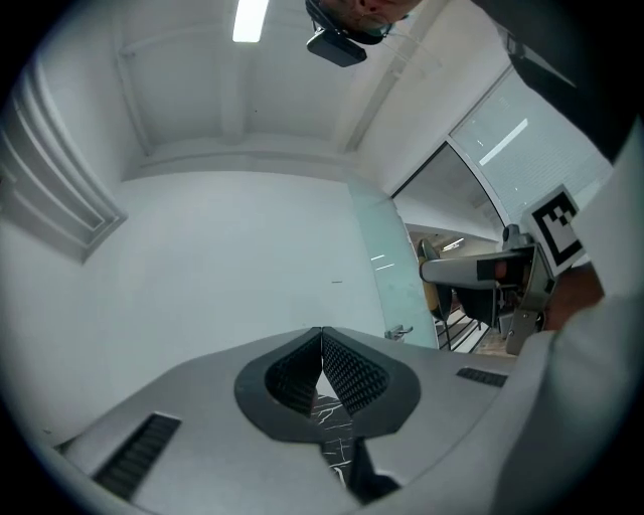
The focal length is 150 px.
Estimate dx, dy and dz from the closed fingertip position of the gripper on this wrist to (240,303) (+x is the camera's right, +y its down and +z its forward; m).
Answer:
(-0.513, 0.241, 0.763)

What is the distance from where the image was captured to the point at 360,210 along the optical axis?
4.801 feet

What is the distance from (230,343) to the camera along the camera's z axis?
0.772 metres

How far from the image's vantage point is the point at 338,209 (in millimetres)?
1373

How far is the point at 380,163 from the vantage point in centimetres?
181.1

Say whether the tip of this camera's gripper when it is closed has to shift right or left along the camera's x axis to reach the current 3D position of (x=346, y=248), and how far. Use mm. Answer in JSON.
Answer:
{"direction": "right", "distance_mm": 206}

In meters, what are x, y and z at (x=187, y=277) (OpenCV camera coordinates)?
(-0.868, 0.133, 0.799)

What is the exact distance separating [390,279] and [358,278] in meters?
0.352

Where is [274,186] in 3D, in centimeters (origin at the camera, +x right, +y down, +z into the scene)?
(-41.1, -61.8, 123.1)

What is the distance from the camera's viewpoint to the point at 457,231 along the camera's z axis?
7.718 ft

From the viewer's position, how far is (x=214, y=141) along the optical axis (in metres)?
1.315

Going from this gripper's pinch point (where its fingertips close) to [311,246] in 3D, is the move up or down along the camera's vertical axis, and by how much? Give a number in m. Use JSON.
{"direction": "up", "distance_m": 0.130}

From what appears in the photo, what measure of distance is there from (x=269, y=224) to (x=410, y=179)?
1.705 metres

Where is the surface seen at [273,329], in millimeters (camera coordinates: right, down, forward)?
(-303, 461, 884)

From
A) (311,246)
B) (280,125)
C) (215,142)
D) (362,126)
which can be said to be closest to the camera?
(311,246)

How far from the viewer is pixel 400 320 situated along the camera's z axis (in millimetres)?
1206

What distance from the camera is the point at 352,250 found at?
4.171 ft

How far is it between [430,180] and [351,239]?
207.9 cm

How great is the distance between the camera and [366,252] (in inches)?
51.80

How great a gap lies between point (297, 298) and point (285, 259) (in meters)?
0.288

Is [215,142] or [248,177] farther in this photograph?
[215,142]

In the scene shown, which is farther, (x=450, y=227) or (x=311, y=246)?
(x=450, y=227)

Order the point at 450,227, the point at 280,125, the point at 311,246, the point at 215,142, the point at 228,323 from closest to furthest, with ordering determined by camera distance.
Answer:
the point at 228,323 < the point at 311,246 < the point at 215,142 < the point at 280,125 < the point at 450,227

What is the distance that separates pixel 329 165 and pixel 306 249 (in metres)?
1.390

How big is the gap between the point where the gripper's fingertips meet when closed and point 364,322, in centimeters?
113.3

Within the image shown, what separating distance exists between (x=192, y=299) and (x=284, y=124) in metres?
2.172

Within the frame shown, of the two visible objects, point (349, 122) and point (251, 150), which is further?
point (349, 122)
